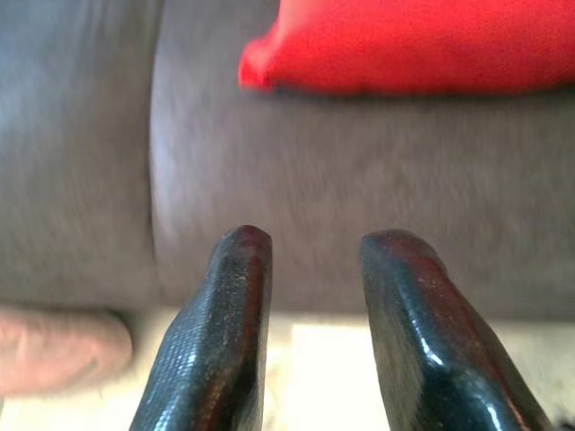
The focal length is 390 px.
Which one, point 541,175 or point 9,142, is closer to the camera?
point 541,175

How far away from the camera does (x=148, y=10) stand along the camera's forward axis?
15.64 inches

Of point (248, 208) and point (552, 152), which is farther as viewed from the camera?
point (248, 208)

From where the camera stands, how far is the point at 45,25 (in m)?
0.422

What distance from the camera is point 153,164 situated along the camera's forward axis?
1.132 feet

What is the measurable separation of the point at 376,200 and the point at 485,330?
0.701 ft

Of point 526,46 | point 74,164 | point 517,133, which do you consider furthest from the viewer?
point 74,164

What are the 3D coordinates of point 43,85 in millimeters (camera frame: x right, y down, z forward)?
(-250, -133, 392)

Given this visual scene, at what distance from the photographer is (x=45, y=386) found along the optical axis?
62.0 centimetres

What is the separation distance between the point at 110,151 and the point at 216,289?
13.37 inches

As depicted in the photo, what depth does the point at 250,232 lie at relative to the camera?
0.291 feet

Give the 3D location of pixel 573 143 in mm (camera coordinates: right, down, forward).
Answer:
(173, -44, 229)

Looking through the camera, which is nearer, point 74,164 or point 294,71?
point 294,71

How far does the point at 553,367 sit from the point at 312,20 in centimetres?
61.3

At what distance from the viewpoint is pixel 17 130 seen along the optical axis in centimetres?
38.3

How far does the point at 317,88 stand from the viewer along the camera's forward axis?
0.869 ft

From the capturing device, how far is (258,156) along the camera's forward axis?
11.70 inches

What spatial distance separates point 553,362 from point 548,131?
48.9cm

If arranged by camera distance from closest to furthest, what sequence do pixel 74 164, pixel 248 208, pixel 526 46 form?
pixel 526 46, pixel 248 208, pixel 74 164

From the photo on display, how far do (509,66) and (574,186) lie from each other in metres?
0.084

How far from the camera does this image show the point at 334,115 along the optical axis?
0.278 meters

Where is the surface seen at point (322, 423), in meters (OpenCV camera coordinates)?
(0.059, 0.352, 0.638)

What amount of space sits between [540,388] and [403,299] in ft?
2.150
